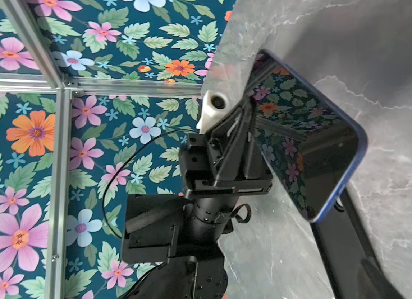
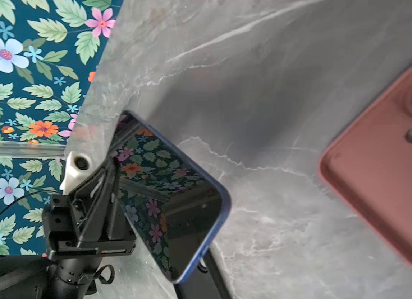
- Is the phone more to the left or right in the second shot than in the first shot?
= left
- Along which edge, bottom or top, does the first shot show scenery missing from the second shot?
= bottom
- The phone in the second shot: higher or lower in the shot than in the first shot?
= lower
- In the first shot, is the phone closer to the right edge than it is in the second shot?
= yes
